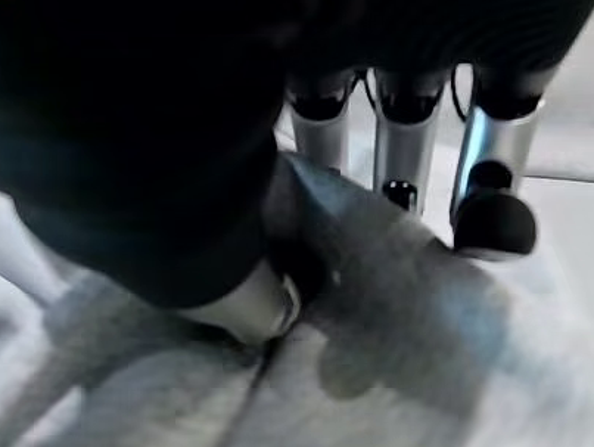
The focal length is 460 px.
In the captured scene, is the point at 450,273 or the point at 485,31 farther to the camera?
the point at 450,273

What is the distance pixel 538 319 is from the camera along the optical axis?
12.4 centimetres

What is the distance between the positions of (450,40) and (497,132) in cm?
4.2

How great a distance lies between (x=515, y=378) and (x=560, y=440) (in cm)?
1.9

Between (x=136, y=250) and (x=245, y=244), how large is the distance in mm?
17

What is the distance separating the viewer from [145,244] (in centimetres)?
7.1

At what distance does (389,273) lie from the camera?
13.3 cm

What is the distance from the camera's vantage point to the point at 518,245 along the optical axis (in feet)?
0.35

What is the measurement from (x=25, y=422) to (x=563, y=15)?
0.14 m

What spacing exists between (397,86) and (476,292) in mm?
59

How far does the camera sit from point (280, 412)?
0.13 metres

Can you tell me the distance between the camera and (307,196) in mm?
139

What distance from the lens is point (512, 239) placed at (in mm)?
109

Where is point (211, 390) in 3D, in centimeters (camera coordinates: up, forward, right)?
(-4.7, 13.0, -2.4)

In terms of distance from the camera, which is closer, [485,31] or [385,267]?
[485,31]

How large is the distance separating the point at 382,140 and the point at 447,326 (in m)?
0.06

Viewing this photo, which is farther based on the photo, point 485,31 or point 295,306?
point 295,306

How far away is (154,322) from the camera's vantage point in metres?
0.14

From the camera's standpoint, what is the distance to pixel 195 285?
8.1cm

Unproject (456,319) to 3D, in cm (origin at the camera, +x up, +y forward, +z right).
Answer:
(-2.7, 12.6, 4.5)

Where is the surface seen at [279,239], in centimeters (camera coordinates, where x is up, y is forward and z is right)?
(-0.5, 13.8, -0.5)
